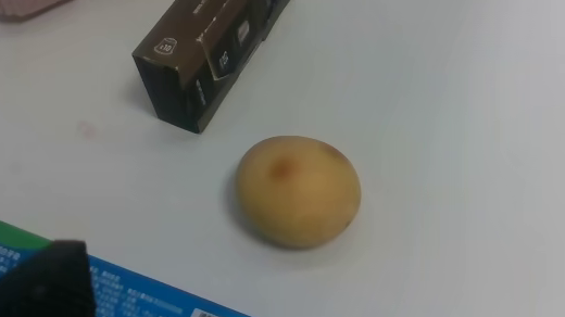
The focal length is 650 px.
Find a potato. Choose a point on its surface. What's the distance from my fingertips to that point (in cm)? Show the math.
Where the fingertips would meet: pixel (356, 296), depth ≈ 12.0 cm
Potato: pixel (298, 187), depth ≈ 36.1 cm
Ahead = object depth − fingertip depth = 36.1 − 12.0 = 24.1 cm
Right of the fingertips ≈ -2.3 cm
Down from the fingertips ≈ 0.2 cm
Straight-line distance = √(ahead² + right² + down²) = √(24.1² + (-2.3)² + 0.2²) = 24.2 cm
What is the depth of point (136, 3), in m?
0.52
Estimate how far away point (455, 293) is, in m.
0.38
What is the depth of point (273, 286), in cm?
38.4
